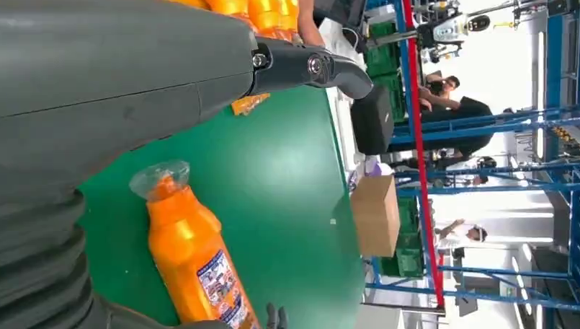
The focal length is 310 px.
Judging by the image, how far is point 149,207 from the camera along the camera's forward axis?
1.047ft

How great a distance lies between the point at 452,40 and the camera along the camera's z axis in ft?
11.426

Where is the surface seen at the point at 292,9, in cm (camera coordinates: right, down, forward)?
(0.4, -25.8, 51.2)

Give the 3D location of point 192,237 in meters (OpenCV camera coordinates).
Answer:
(-0.103, 0.077, 0.328)

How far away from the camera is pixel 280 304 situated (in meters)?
0.566

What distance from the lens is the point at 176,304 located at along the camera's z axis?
347 millimetres

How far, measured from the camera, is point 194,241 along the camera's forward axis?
0.329 meters

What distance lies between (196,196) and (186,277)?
11.5 cm

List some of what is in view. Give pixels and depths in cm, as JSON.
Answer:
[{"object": "bottle", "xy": [192, 255], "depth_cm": 32.6}]

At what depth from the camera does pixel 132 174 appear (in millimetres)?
333

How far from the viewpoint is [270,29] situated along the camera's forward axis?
1.626ft

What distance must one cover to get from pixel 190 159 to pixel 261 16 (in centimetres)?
25.0

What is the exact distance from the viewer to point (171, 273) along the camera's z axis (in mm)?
326
